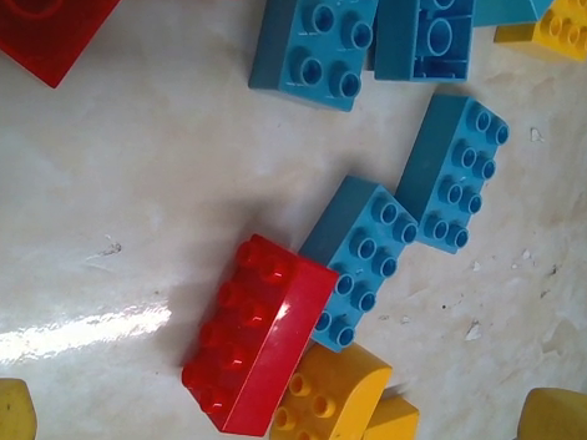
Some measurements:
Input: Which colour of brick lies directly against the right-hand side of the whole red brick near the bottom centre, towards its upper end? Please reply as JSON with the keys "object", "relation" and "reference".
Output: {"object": "blue brick", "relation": "next to", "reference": "red brick"}
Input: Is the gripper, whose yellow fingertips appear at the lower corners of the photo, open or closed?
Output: It is open.
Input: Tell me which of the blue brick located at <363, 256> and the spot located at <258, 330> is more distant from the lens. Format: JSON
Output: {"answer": "blue brick"}
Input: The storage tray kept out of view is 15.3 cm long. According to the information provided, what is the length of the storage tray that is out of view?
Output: 15.3 cm
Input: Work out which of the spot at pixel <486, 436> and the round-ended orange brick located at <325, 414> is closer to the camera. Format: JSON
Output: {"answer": "round-ended orange brick located at <325, 414>"}
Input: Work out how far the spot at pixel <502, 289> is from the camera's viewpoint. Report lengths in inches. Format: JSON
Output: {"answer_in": 11.5}
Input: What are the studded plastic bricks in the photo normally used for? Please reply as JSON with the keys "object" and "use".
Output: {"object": "studded plastic bricks", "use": "building toy structures by joining them together"}
